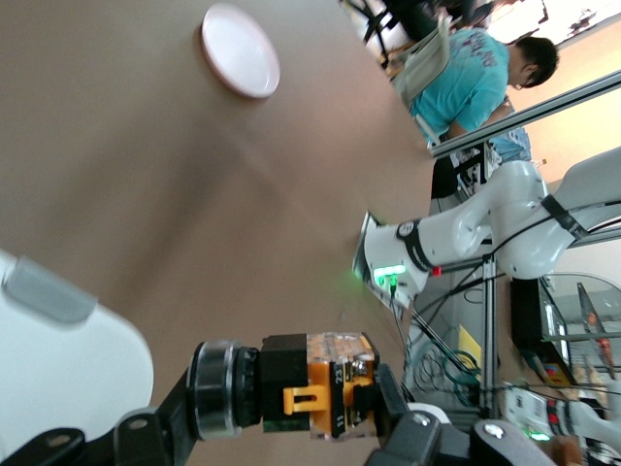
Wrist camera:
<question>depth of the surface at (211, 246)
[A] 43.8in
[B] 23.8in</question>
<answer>B</answer>
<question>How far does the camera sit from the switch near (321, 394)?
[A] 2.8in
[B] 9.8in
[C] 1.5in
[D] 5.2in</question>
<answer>D</answer>
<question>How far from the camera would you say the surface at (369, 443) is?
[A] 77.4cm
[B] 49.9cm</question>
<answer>A</answer>
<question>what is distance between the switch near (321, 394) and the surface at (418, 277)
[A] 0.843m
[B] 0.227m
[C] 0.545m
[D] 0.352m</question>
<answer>A</answer>
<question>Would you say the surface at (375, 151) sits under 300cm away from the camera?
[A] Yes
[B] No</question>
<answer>A</answer>
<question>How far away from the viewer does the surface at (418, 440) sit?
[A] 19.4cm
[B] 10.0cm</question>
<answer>B</answer>
